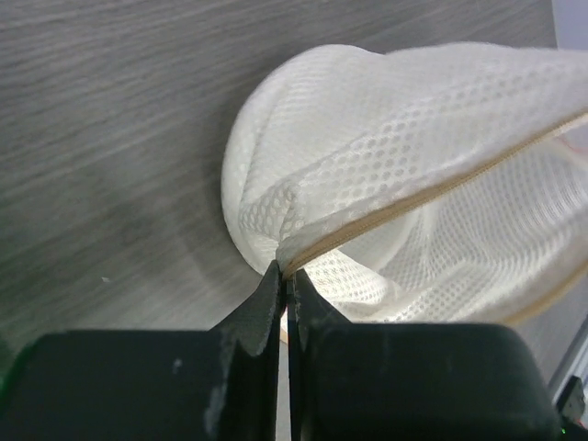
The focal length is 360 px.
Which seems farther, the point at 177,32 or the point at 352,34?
the point at 352,34

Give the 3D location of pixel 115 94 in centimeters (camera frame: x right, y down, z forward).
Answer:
(-8.8, -6.3, 17.4)

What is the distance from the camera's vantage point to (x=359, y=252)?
0.219 meters

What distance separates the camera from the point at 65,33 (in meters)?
0.162

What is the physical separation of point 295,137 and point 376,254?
0.284ft

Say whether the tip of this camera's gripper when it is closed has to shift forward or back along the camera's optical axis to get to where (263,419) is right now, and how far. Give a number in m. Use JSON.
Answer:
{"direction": "back", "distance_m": 0.087}

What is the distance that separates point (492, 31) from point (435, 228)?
0.870ft

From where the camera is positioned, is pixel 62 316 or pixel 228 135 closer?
pixel 62 316

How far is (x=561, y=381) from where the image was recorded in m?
0.530

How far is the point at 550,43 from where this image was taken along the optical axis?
44.7cm

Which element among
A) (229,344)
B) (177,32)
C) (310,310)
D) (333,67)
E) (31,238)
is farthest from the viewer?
(333,67)

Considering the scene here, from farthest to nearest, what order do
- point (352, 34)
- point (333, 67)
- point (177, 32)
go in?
point (352, 34), point (333, 67), point (177, 32)

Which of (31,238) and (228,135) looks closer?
(31,238)

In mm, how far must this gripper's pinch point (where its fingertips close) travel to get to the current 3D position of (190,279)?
77

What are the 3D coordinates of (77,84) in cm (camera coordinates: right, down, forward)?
(-10.1, -6.4, 16.5)

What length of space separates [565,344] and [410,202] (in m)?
0.548

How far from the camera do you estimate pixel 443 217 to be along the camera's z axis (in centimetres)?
23.4

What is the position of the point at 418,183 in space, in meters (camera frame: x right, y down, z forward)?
(0.056, -0.018, 0.164)

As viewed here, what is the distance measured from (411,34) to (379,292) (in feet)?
0.717

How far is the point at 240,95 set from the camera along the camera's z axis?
0.212 meters

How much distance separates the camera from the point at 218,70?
0.668 ft

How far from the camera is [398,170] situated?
0.170 m

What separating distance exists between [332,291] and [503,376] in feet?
0.556

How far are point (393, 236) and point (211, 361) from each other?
209 mm

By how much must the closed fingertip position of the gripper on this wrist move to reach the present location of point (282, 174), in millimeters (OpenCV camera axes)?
(-3, -45, 50)

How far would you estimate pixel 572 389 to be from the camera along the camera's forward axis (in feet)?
1.756

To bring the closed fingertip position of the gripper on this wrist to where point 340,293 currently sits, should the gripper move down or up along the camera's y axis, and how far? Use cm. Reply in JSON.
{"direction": "down", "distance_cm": 2.1}
